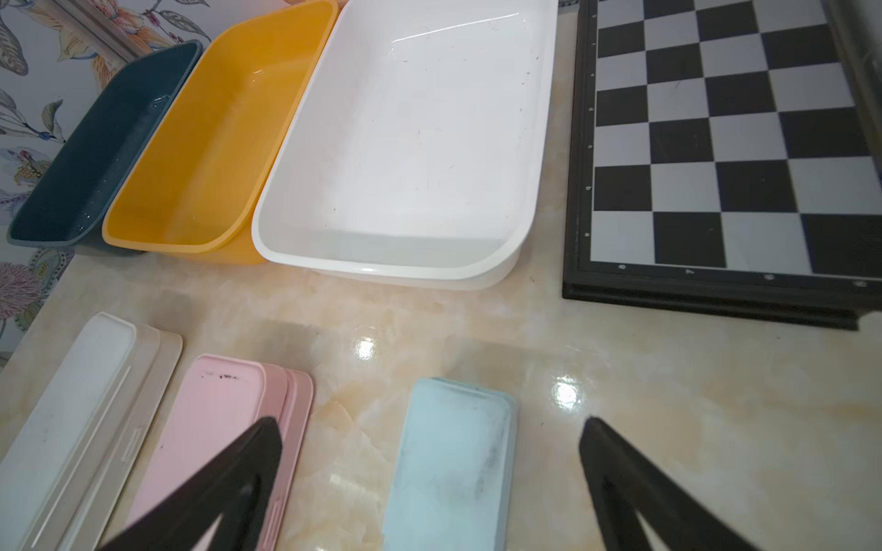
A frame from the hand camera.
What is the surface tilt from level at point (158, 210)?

About 82°

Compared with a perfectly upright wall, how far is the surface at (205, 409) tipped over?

About 88°

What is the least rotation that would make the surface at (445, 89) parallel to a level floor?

About 1°

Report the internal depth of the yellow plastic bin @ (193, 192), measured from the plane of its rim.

About 69 mm

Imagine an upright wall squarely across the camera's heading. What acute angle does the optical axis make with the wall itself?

About 28°

